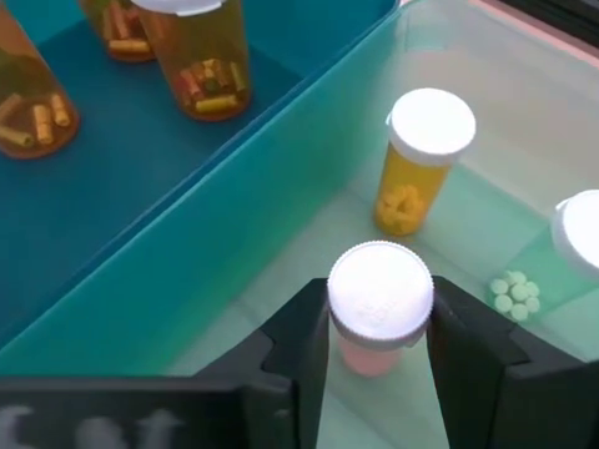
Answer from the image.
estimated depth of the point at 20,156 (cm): 19.7
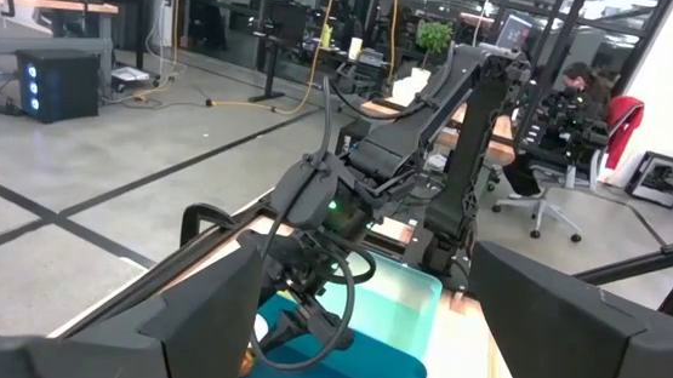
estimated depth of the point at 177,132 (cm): 360.9
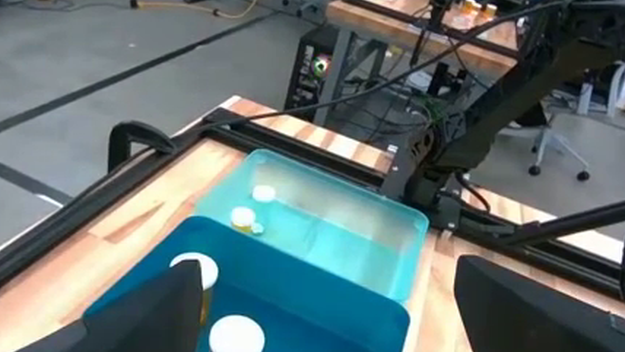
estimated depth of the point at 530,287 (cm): 8.8
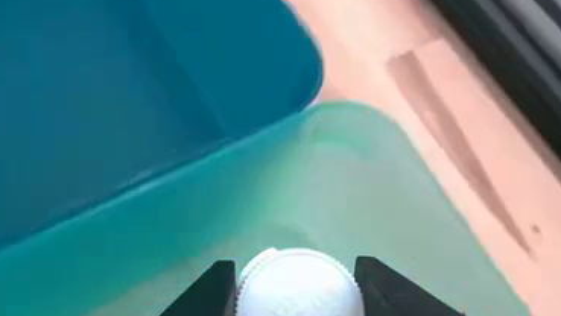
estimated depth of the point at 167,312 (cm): 7.3
